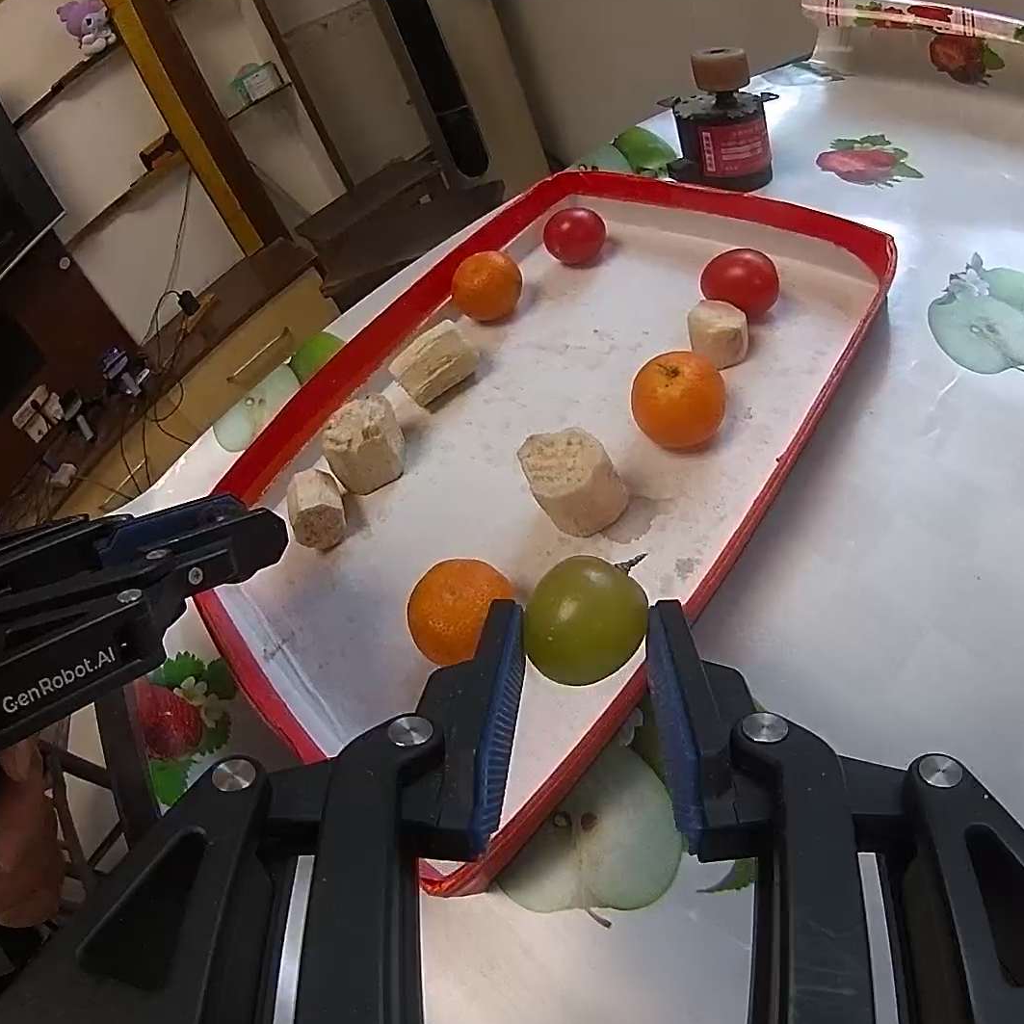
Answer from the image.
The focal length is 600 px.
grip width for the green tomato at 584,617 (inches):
0.9
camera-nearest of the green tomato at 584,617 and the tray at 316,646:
green tomato
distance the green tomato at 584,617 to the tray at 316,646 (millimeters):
142
